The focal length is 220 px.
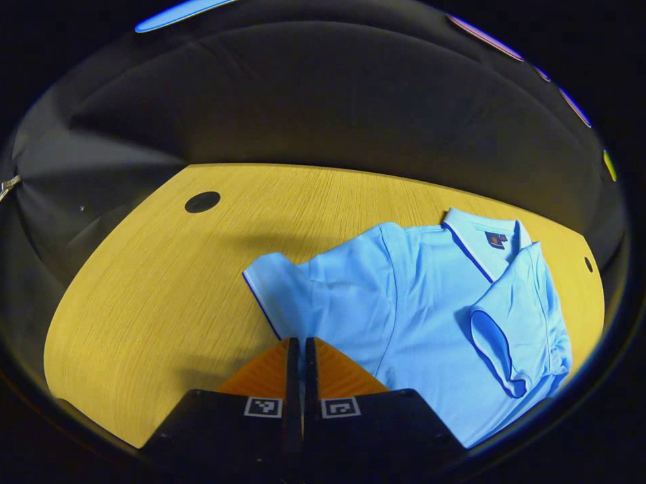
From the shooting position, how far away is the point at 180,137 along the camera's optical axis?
0.260 metres

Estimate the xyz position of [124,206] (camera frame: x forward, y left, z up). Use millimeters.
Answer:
(289, 395, 85)

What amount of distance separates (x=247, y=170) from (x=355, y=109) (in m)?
0.193

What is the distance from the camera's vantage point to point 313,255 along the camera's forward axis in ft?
0.670

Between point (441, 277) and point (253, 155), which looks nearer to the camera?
point (441, 277)

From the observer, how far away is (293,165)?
12.70 inches

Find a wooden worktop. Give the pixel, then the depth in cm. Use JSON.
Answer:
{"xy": [155, 282], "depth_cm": 16.4}

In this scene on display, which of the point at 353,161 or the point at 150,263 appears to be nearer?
the point at 150,263

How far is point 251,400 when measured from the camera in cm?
5.8

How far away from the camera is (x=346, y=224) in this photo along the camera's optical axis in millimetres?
235

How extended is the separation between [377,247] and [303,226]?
81 mm

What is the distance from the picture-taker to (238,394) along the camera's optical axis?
2.39 inches

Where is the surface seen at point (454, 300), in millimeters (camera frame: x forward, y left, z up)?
(174, -129, -63)

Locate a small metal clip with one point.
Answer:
[8, 187]

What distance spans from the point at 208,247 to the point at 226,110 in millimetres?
216

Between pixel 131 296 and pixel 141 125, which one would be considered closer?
pixel 131 296

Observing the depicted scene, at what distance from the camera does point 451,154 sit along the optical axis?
0.246 m

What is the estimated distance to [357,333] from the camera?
0.500ft

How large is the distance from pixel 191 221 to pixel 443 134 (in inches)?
13.80
